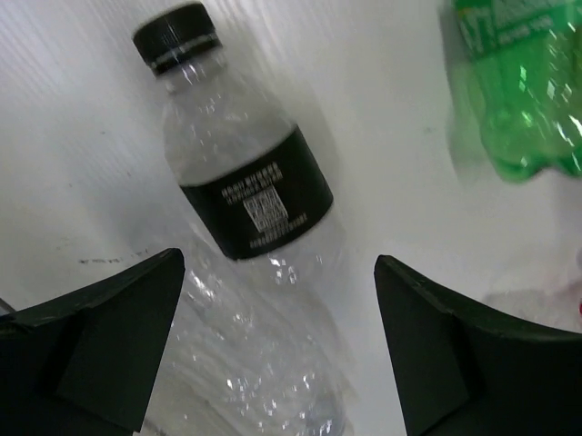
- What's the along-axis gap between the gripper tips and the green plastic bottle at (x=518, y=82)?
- 2.6 in
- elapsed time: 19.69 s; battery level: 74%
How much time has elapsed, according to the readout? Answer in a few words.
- 19.69 seconds
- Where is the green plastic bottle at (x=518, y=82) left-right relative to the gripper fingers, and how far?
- Right: 4.2 in
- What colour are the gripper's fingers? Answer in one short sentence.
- The gripper's fingers are black.
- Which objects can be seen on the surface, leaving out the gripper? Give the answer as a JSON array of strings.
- ["clear plastic bottle with black cap and black label", "clear ridged plastic bottle", "green plastic bottle"]
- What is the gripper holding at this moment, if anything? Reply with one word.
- Nothing
